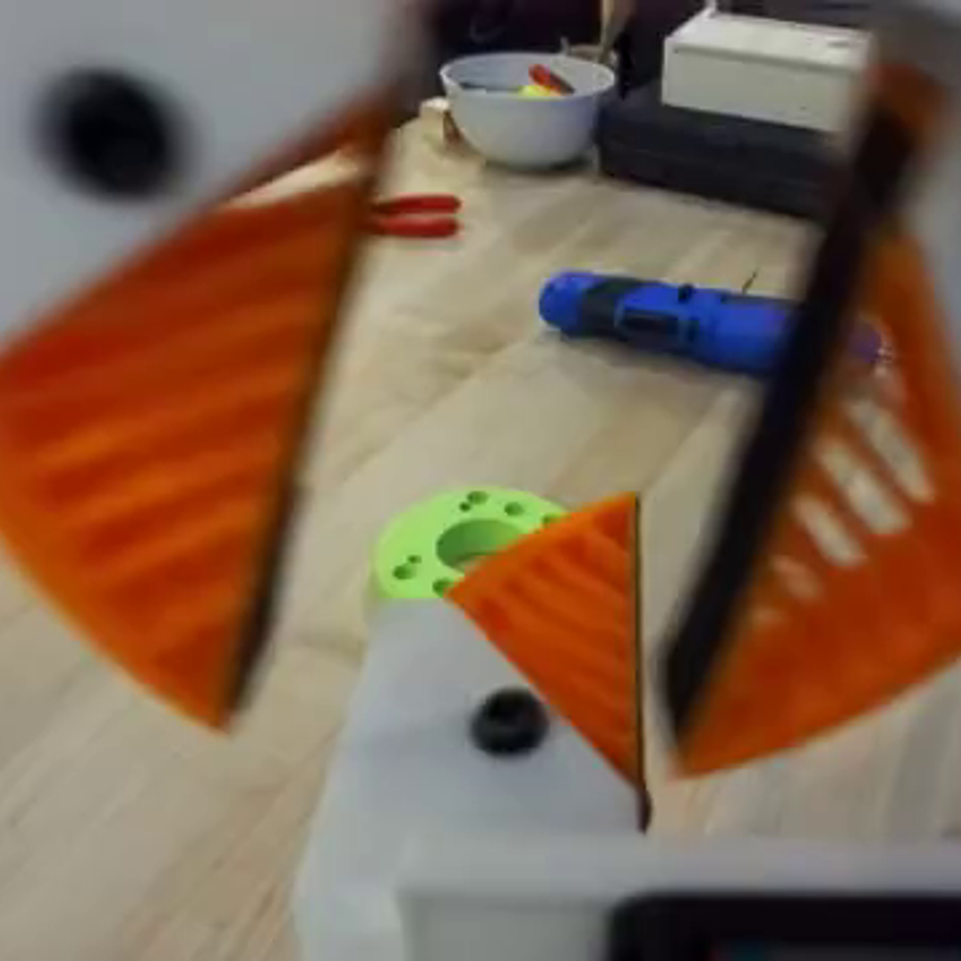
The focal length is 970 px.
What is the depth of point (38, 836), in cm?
31.4
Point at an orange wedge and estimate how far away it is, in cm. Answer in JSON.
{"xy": [569, 615], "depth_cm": 18.4}
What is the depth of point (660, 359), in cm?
59.1
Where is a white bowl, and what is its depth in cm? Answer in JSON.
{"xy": [524, 108], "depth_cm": 80.0}
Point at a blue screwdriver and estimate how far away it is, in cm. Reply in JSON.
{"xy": [676, 316], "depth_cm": 56.8}
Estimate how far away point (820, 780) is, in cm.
34.5
